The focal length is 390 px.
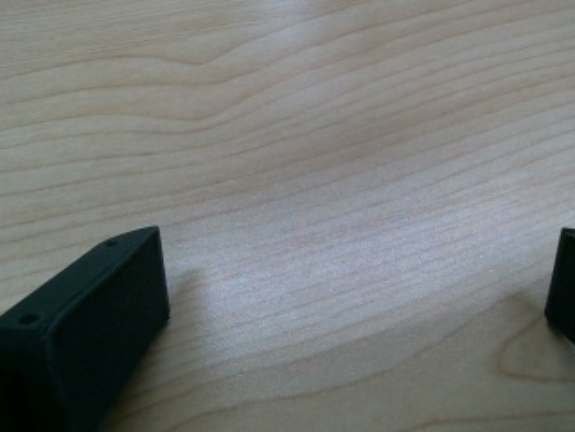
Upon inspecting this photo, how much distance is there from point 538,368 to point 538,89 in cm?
8.9

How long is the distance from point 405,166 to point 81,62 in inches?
4.63

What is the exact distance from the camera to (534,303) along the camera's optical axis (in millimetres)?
93

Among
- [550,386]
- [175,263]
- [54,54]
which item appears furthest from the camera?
[54,54]

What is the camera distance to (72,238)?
0.366 feet

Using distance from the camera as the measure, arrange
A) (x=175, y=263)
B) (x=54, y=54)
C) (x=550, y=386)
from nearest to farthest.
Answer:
(x=550, y=386) < (x=175, y=263) < (x=54, y=54)

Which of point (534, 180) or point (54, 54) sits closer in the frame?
point (534, 180)

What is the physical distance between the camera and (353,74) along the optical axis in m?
0.131

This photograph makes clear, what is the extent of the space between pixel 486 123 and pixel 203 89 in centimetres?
9.2

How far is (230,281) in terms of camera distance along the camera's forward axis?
102 mm

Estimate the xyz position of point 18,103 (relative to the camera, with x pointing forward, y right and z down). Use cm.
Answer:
(13.6, -8.8, -3.7)

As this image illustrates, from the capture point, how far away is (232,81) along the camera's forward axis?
133mm

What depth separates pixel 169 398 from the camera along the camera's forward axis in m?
0.091

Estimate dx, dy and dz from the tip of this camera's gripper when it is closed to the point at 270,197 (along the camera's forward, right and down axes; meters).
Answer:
(0.000, -0.024, -0.013)

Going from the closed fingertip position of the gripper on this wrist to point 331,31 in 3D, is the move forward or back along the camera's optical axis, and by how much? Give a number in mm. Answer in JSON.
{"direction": "forward", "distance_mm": 29}

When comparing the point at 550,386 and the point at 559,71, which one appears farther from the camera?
the point at 559,71

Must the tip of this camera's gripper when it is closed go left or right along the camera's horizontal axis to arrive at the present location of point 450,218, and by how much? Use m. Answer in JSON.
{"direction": "right", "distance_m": 0.026}

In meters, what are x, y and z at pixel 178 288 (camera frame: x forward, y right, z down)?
(0.102, -0.028, 0.019)

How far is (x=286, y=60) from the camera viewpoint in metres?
0.136

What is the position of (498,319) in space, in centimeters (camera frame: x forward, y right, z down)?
(9.2, 5.2, 2.5)

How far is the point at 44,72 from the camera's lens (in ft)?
0.464

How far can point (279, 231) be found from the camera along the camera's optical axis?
0.107 meters

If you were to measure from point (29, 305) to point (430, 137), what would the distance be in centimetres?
10.6

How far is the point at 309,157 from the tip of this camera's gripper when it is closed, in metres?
0.028

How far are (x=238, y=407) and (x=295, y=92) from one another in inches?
3.70

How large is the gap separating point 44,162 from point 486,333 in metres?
0.134

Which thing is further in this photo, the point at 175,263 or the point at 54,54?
the point at 54,54
